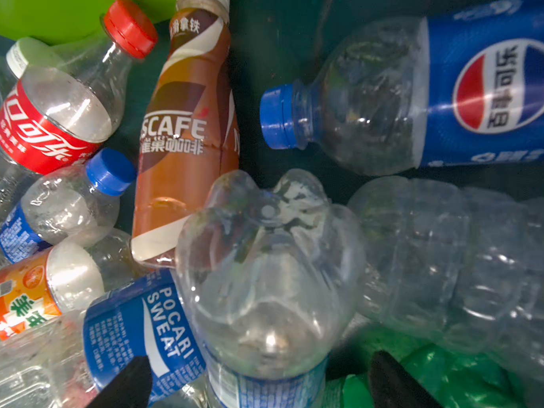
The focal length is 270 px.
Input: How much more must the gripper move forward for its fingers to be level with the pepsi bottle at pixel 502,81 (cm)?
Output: 2.9 centimetres
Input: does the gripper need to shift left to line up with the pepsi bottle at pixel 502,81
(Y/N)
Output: N
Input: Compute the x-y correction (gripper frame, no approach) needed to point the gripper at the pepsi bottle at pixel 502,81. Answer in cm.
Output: 7.9 centimetres right, then 8.5 centimetres up
